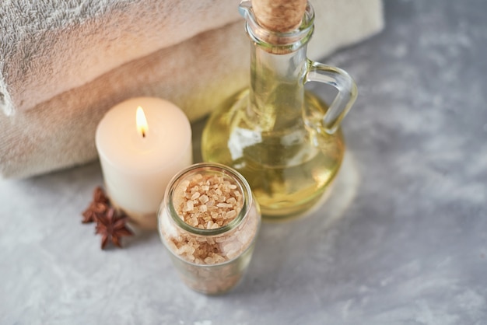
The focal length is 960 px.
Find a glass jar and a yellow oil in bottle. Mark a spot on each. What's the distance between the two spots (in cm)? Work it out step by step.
Glass jar: at (209, 225), depth ≈ 58.2 cm
Yellow oil in bottle: at (276, 153), depth ≈ 62.9 cm
Gap in the image plane ≈ 6.1 cm
Depth gap = 62.9 - 58.2 = 4.7 cm
Distance = √(gap in the image plane² + depth gap²) = √(6.1² + 4.7²) = 7.7 cm
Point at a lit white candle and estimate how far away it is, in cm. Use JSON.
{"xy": [142, 153], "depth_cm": 62.7}
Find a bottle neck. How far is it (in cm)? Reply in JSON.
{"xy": [276, 87], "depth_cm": 59.6}
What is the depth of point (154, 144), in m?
0.63
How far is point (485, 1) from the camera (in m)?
0.77
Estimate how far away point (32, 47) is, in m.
0.59
